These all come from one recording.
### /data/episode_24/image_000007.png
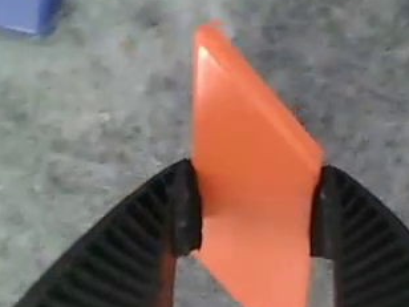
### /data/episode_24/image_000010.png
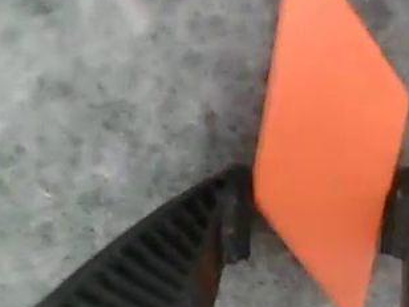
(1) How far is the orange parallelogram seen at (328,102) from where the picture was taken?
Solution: Roughly 11.5 centimeters
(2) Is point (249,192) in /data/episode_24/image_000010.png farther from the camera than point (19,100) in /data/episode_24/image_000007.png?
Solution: No
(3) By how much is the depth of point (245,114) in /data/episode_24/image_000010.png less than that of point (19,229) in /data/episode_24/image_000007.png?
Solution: 4.1 centimeters
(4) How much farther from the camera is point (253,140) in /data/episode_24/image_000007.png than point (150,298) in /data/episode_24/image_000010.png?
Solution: 2.3 centimeters
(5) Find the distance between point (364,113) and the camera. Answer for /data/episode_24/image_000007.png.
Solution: Roughly 14.5 centimeters
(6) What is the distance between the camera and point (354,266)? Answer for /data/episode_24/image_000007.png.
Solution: Roughly 10.0 centimeters
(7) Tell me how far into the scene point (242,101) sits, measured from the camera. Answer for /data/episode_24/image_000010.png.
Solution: Roughly 12.0 centimeters
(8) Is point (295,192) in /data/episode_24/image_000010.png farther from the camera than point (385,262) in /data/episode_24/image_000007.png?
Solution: Yes
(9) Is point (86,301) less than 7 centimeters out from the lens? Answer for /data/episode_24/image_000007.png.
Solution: No
